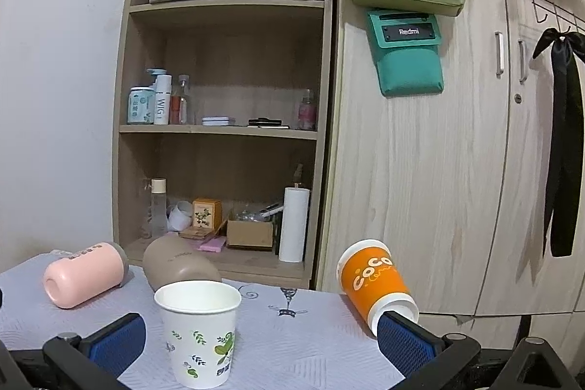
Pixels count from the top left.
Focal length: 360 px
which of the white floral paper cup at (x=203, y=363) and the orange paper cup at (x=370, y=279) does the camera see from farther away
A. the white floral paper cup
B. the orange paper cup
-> B
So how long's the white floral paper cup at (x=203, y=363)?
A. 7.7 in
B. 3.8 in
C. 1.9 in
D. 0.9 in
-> B
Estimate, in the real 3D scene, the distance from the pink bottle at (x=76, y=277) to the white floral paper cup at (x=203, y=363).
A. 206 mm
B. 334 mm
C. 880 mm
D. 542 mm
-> A
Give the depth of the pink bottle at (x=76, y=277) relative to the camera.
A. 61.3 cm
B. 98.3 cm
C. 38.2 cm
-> C
